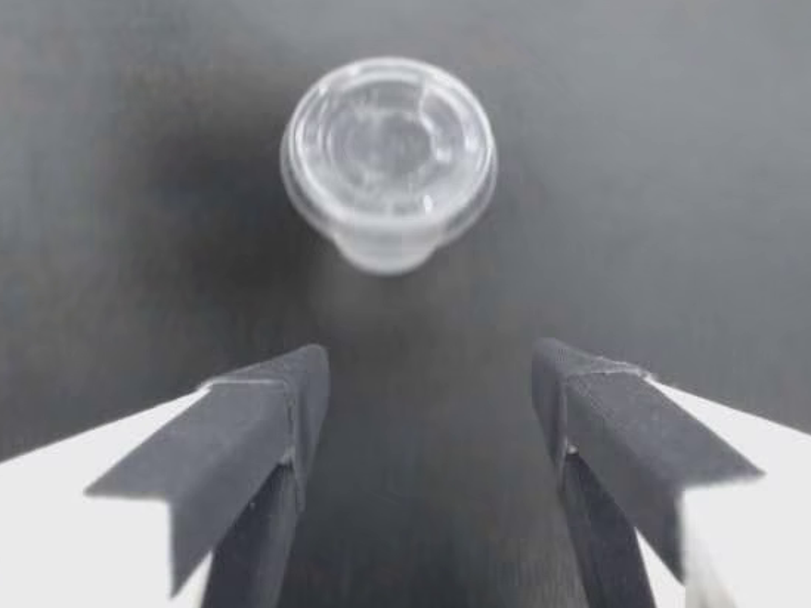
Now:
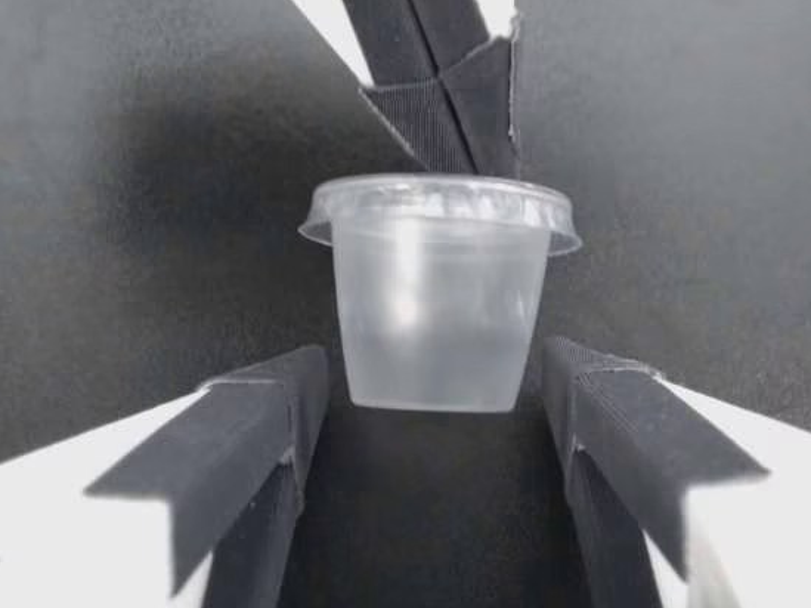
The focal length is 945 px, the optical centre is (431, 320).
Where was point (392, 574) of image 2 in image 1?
[334, 339]
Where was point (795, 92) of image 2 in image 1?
[641, 32]
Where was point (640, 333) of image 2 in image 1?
[519, 188]
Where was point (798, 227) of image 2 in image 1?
[637, 122]
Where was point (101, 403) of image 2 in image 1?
[125, 222]
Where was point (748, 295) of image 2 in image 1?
[598, 165]
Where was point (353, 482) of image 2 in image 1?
[308, 279]
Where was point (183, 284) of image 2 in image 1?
[188, 146]
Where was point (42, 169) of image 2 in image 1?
[83, 64]
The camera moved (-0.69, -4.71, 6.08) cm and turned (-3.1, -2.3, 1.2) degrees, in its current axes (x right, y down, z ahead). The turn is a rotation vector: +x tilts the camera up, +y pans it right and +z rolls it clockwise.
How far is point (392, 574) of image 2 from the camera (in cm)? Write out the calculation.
Match in image 1: (334, 339)
Lens distortion: small
Without the rotation = (334, 339) rotated by (3.1, 2.3, -1.2) degrees = (372, 289)
Disparity in y = 289 - 574 = -285 px
Pixels from centre = 289 - 320 = -31 px
Depth = (focal length * move down - pixels from centre * move ahead) / disparity = (945 * (-4.71) - (-31) * 6.08) / (-285) = (-4450.95 - (-188.48)) / (-285) = -4262.47 / (-285) = 15.0 cm
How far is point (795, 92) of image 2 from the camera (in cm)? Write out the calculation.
Match in image 1: (641, 32)
Lens distortion: small
Without the rotation = (641, 32) rotated by (3.1, 2.3, -1.2) degrees = (679, -33)
Disparity in y = -33 - 92 = -125 px
Pixels from centre = -33 - 320 = -353 px
Depth = (focal length * move down - pixels from centre * move ahead) / disparity = (945 * (-4.71) - (-353) * 6.08) / (-125) = (-4450.95 - (-2146.24)) / (-125) = -2304.71 / (-125) = 18.4 cm
